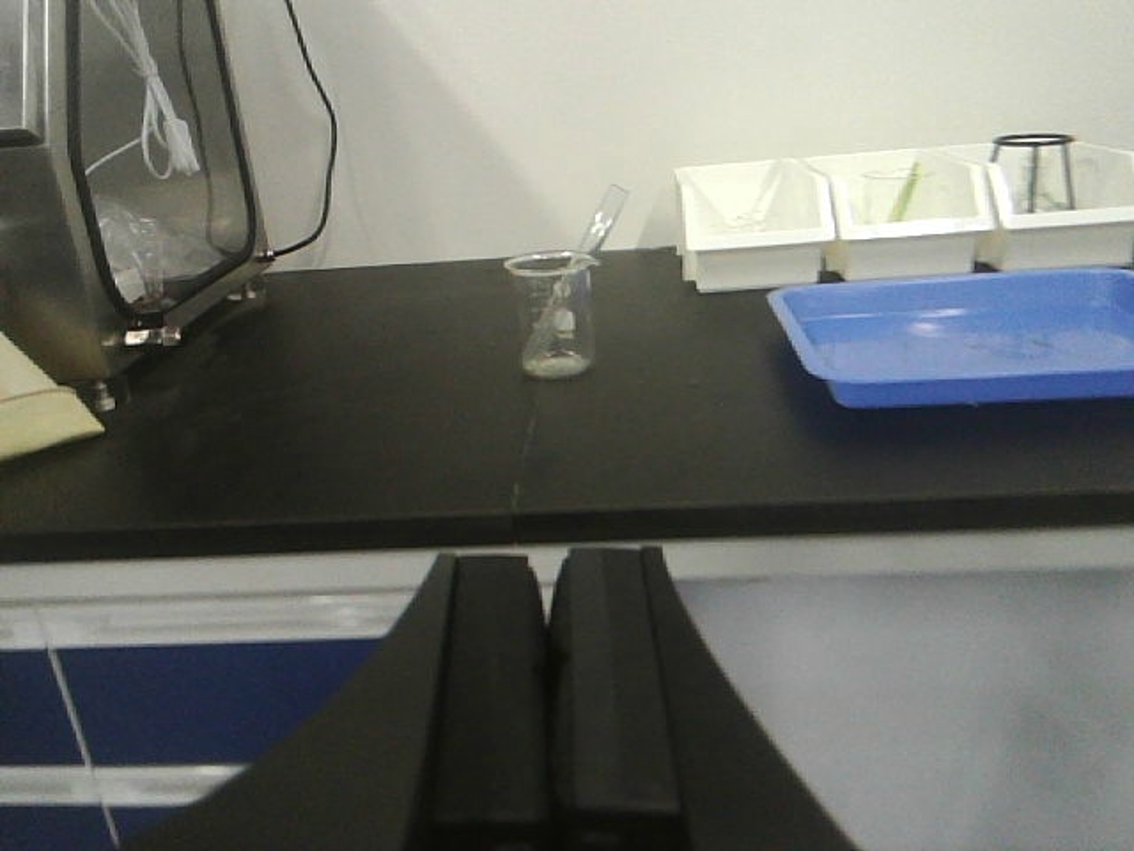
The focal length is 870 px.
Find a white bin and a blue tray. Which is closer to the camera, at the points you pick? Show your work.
White bin: at (769, 202), depth ≈ 112.5 cm
Blue tray: at (998, 335), depth ≈ 75.8 cm
Comparison: 75.8 < 112.5
Closer: blue tray
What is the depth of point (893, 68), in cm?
112.4
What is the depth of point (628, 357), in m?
0.80
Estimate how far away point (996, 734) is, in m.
1.02
